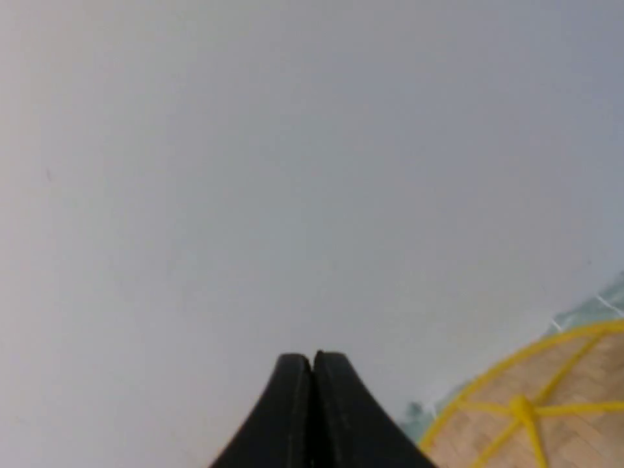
estimated depth of the wall near <124, 162> (inches) = 20
Distance (the wall near <124, 162>, pixel <464, 146>) (inches) = 12
pixel <76, 48> camera depth (inches) = 18
pixel <494, 114> z-depth (inches) = 21
pixel <464, 146> distance to camera (inches) = 21
Euclidean pixel <177, 322>–pixel <494, 114> (inches) = 14
